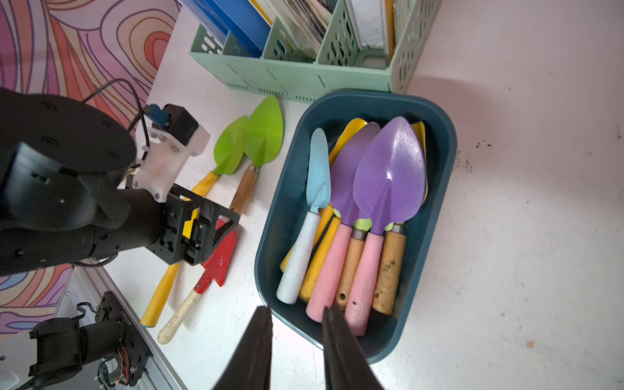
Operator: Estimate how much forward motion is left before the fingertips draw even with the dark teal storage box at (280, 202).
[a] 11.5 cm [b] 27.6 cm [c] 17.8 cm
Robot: [c]
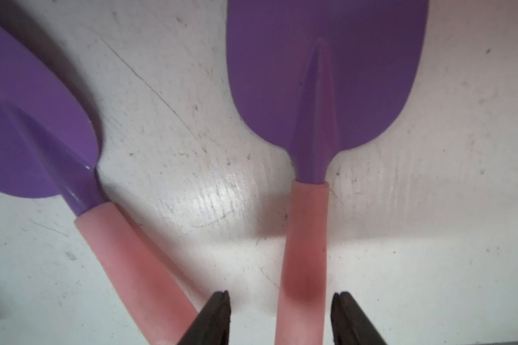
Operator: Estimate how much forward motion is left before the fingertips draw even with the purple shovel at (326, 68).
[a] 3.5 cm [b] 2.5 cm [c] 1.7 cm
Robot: [a]
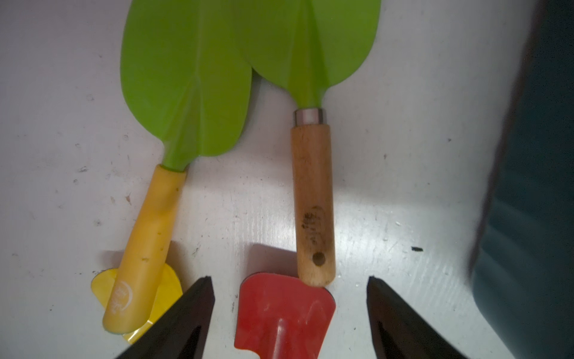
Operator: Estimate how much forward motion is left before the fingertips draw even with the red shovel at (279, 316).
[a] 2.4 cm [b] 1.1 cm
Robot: [a]
